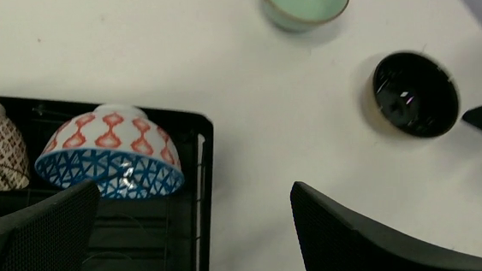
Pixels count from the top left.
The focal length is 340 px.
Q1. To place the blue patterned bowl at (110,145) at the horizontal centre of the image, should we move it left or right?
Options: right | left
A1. right

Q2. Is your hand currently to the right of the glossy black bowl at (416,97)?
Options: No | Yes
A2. No

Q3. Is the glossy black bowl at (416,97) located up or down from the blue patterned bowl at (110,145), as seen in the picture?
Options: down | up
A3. up

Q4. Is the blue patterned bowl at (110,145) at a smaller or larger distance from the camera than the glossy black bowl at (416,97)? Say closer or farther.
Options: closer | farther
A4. closer

